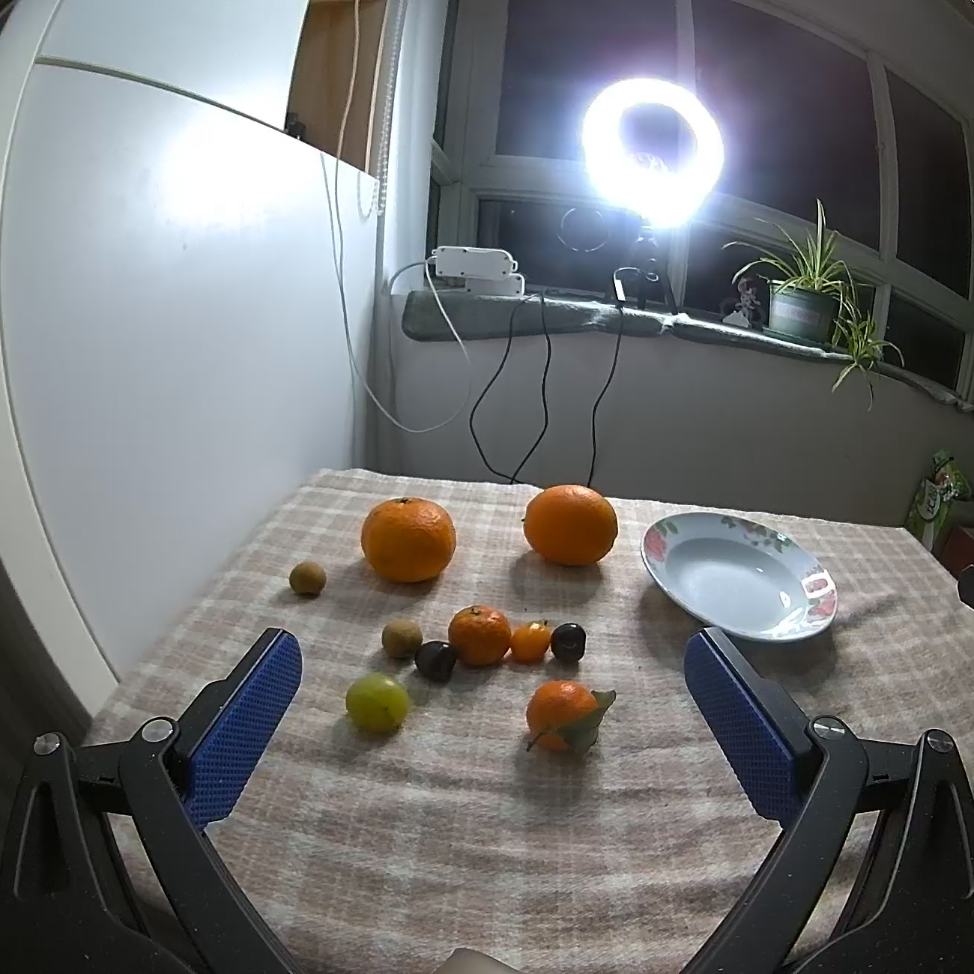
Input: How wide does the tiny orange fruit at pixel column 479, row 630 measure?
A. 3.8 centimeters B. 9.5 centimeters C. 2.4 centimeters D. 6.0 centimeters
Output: A. 3.8 centimeters
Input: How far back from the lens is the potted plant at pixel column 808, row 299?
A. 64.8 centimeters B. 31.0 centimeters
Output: A. 64.8 centimeters
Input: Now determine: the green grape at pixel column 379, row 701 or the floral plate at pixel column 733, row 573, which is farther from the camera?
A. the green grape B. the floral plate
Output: B. the floral plate
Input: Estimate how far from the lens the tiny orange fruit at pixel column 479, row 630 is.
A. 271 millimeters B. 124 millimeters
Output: A. 271 millimeters
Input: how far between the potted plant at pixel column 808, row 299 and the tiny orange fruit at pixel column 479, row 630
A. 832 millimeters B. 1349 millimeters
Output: A. 832 millimeters
